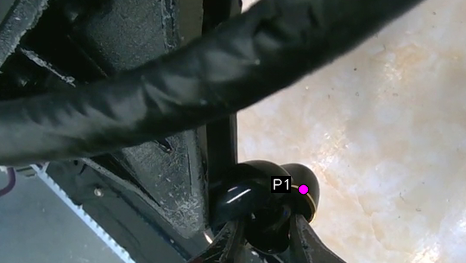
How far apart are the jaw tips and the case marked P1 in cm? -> 1.9 centimetres.
